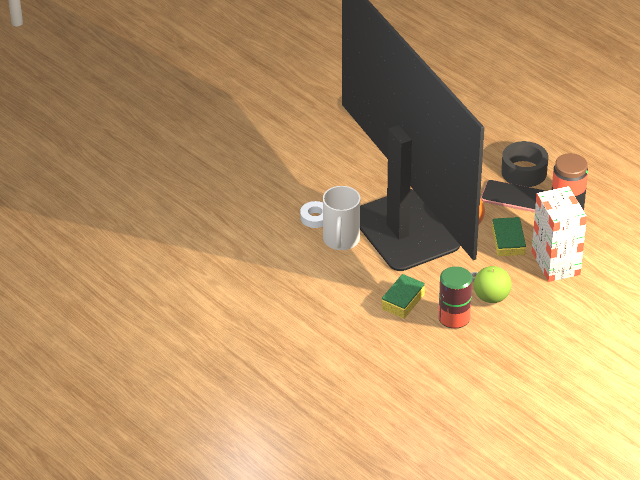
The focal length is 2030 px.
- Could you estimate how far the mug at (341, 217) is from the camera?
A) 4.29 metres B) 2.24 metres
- A
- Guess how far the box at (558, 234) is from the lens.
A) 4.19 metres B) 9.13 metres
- A
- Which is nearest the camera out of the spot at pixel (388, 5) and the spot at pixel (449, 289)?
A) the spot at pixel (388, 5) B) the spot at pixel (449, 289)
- B
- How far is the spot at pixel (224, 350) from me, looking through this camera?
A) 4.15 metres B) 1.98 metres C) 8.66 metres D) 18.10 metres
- A
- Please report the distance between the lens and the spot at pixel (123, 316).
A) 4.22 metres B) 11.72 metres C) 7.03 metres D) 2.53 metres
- A
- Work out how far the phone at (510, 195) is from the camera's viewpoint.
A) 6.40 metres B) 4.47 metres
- B
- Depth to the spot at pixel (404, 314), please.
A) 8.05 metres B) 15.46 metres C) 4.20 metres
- C
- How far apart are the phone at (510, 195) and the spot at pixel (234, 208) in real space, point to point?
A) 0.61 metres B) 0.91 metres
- A
